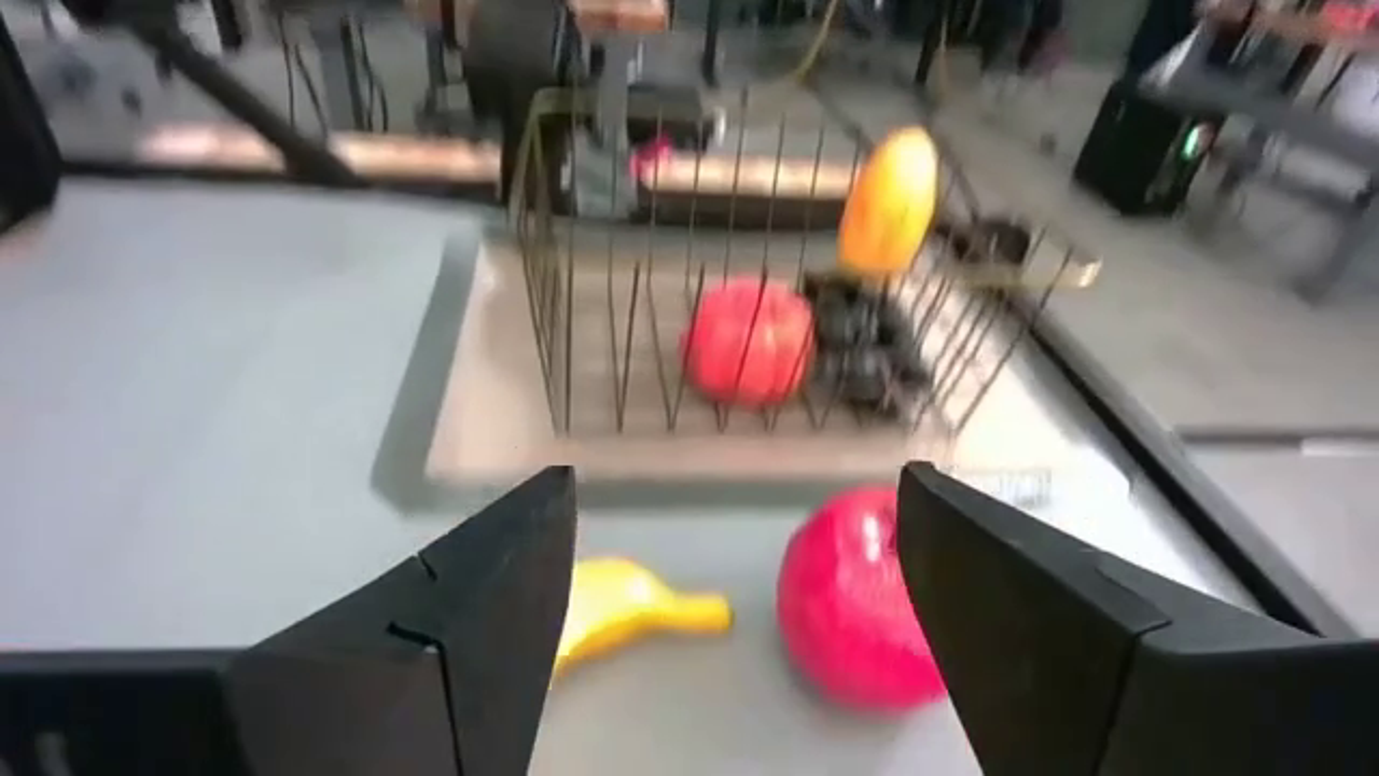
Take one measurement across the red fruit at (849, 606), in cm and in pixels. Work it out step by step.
Physical span ≈ 7.7 cm
Edge pixels: (824, 506), (875, 711)
Span in pixels = √((875 - 824)² + (711 - 506)²) = 211 px
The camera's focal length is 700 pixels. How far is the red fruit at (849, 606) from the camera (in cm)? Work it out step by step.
Distance = focal length · physical span / span in pixels = 700 · 7.7 / 211 = 25.5 cm
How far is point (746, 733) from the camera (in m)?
0.262
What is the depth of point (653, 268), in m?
0.529
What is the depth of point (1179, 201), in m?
2.935
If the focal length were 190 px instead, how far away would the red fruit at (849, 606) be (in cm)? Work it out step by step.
Distance = focal length · physical span / span in pixels = 190 · 7.7 / 211 = 6.9 cm
